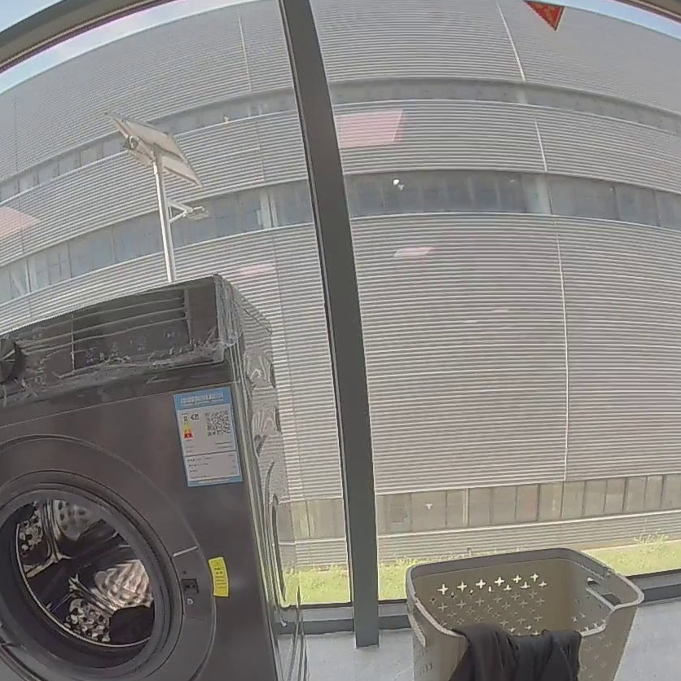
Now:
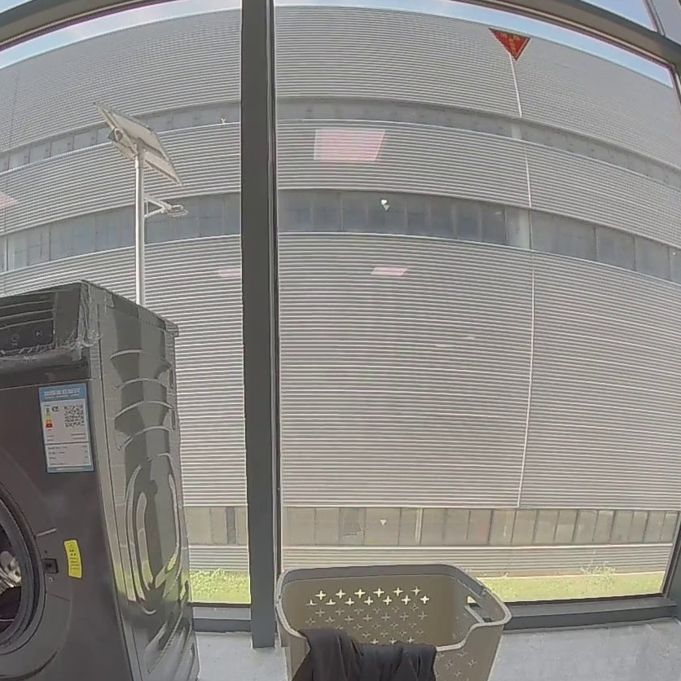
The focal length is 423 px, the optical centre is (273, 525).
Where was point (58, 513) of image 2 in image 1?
[200, 529]
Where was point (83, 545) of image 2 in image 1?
[230, 560]
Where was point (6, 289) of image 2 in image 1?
[66, 301]
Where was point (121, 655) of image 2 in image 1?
[270, 670]
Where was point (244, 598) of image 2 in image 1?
[340, 597]
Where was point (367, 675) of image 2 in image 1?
[522, 668]
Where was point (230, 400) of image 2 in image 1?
[317, 396]
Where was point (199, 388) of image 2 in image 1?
[283, 387]
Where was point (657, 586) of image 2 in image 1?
out of view
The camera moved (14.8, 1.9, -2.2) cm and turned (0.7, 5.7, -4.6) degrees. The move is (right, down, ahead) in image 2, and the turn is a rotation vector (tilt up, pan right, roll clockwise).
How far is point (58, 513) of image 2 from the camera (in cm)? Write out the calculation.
Match in image 1: (200, 529)
Lens distortion: too large to triangulate
Depth by eye ≈ 53.4 cm
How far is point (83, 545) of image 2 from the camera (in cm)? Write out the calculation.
Match in image 1: (230, 560)
Lens distortion: too large to triangulate
Depth by eye ≈ 54.6 cm
